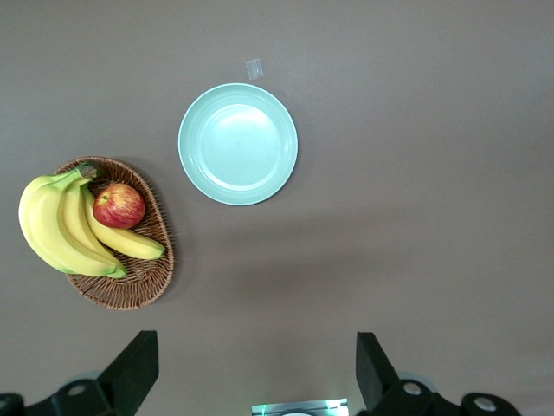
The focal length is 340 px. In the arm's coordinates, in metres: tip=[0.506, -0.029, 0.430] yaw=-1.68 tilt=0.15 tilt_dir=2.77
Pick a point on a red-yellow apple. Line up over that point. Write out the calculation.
Red-yellow apple: pixel (119, 207)
Going straight down, the gripper lands at: (283, 191)
Error right in the picture: about -0.255 m
Error up in the picture: about -0.009 m
Picture right, in the arm's axes = (cos(yaw), sin(yaw)) = (cos(-1.68), sin(-1.68)) = (-0.109, -0.994)
Picture up, in the arm's axes = (-sin(yaw), cos(yaw)) = (0.994, -0.109)
Move = error right * picture right + error up * picture up = -0.255 * (-0.109, -0.994) + (-0.009) * (0.994, -0.109) = (0.019, 0.254) m
Goal = tip + move = (0.506, -0.029) + (0.019, 0.254) = (0.525, 0.225) m
Length of the move = sqrt(0.019^2 + 0.254^2) = 0.255 m
Already lined up (within 0.02 m)? 0.255 >= 0.02, so no
